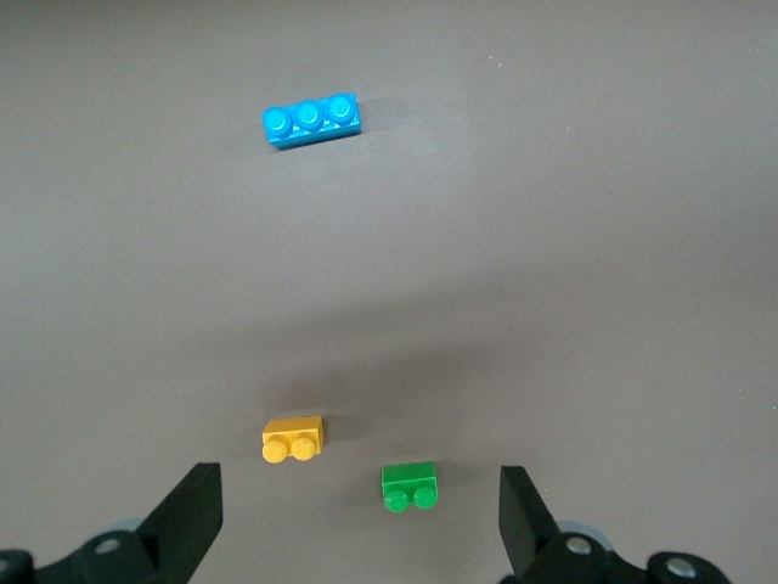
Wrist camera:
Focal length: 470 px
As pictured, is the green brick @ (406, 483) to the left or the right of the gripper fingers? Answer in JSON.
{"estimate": "right"}
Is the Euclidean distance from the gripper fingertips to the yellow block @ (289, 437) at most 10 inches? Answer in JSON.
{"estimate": false}
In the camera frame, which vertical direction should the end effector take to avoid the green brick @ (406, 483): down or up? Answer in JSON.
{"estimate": "up"}
